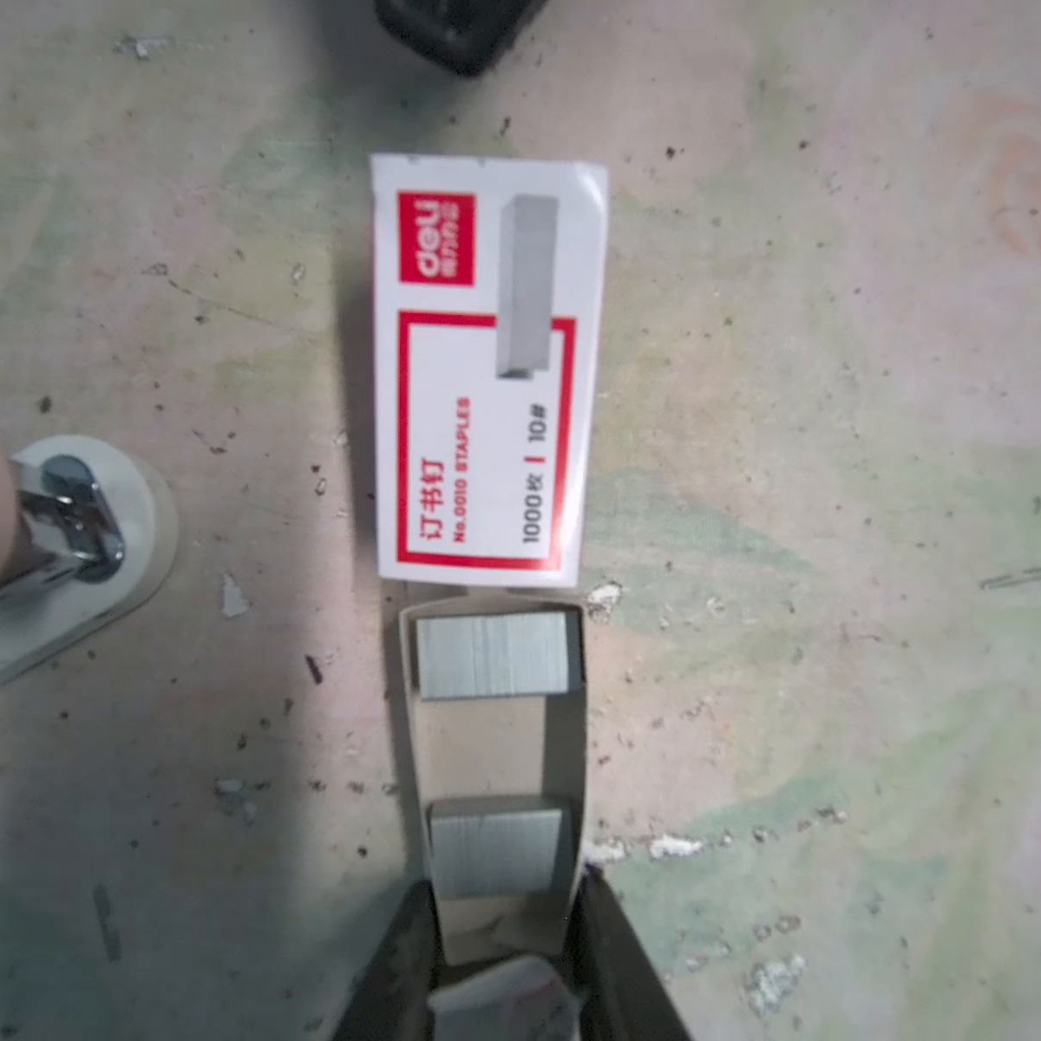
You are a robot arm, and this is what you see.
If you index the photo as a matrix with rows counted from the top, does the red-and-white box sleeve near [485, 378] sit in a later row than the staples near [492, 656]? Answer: No.
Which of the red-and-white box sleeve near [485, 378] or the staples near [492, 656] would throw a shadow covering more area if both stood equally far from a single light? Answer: The red-and-white box sleeve.
